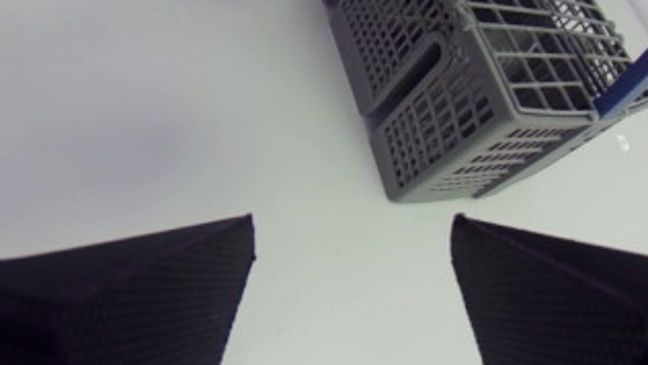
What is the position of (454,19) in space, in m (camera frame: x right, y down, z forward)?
(0.061, -0.076, 0.203)

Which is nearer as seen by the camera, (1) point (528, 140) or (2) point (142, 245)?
(2) point (142, 245)

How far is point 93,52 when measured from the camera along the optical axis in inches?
9.96

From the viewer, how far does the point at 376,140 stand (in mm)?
291

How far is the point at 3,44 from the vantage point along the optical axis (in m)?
0.230

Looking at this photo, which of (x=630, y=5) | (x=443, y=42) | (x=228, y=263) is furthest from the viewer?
(x=630, y=5)

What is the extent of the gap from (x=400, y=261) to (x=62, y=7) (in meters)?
0.269

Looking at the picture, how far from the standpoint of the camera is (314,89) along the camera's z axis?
0.993ft

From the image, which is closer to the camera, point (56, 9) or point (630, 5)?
point (56, 9)

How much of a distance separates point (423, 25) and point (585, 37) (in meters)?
0.101

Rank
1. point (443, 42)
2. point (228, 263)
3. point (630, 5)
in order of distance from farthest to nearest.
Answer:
point (630, 5) → point (443, 42) → point (228, 263)

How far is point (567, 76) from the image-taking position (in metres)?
0.215

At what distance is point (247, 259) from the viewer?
0.117m

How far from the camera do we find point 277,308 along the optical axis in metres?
0.240

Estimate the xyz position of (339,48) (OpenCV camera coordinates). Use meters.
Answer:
(0.010, -0.095, 0.320)

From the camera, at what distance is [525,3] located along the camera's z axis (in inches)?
9.17

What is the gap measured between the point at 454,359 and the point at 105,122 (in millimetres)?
244

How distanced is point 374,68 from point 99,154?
6.77 inches

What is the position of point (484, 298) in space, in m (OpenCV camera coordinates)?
(0.033, 0.025, 0.093)

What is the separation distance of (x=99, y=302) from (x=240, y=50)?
0.848 feet

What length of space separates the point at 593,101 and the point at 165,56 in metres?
0.249

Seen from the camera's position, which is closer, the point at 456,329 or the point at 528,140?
the point at 528,140

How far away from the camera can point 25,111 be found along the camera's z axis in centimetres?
22.4
